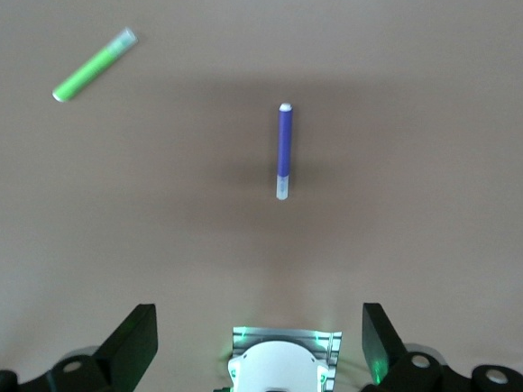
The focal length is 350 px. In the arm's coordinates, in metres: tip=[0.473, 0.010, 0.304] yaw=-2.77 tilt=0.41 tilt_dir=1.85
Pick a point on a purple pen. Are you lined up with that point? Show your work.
Purple pen: pixel (284, 121)
Spot straight below the gripper: (282, 113)
Gap right in the picture ≈ 0.003 m
Gap up in the picture ≈ -0.010 m
Picture right, in the arm's axes = (cos(yaw), sin(yaw)) = (cos(-2.77), sin(-2.77)) = (-0.932, -0.363)
Picture up, in the arm's axes = (-sin(yaw), cos(yaw)) = (0.363, -0.932)
Move = gap right · picture right + gap up · picture up = 0.003 · (-0.932, -0.363) + (-0.010) · (0.363, -0.932) = (-0.006, 0.008) m
Goal = tip + move = (0.473, 0.010) + (-0.006, 0.008) = (0.467, 0.018) m
Length of the move = √((-0.006)² + 0.008²) = 0.010 m
Lined up (within 0.02 m)? 0.010 < 0.02, so yes
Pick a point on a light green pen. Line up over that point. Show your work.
Light green pen: pixel (126, 40)
Spot straight below the gripper: (282, 113)
Gap right in the picture ≈ -0.178 m
Gap up in the picture ≈ 0.086 m
Picture right, in the arm's axes = (cos(yaw), sin(yaw)) = (cos(-2.77), sin(-2.77)) = (-0.932, -0.363)
Picture up, in the arm's axes = (-sin(yaw), cos(yaw)) = (0.363, -0.932)
Move = gap right · picture right + gap up · picture up = -0.178 · (-0.932, -0.363) + 0.086 · (0.363, -0.932) = (0.197, -0.016) m
Goal = tip + move = (0.473, 0.010) + (0.197, -0.016) = (0.670, -0.006) m
Length of the move = √(0.197² + (-0.016)²) = 0.198 m
Lined up before moving (within 0.02 m)? 0.198 ≥ 0.02, so no
